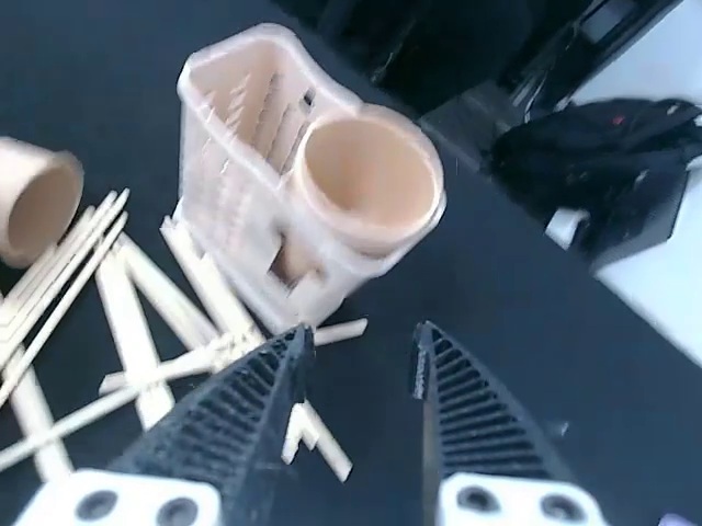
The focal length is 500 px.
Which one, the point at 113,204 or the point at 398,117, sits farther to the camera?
the point at 398,117

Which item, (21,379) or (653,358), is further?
(653,358)

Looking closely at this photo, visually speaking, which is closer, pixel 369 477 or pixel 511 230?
pixel 369 477

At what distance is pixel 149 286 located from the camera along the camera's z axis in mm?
357

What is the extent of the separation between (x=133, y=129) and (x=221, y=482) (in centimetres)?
36.2

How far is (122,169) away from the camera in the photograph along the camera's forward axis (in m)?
0.375

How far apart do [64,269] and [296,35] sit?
29.3 cm

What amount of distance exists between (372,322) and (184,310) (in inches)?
5.71

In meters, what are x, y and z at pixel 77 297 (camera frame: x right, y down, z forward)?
(-0.182, 0.028, 0.340)

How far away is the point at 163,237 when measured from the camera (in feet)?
1.219

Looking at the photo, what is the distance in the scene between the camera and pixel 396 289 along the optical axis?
418mm

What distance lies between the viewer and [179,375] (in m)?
0.345

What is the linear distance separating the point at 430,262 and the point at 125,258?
0.245m

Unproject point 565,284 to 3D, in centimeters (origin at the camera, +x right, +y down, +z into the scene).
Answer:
(20.9, 2.7, 47.4)

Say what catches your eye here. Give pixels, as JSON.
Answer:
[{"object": "basket", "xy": [236, 144]}]

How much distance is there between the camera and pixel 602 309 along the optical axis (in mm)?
478

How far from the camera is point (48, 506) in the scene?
7.1 cm

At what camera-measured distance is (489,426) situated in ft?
0.307
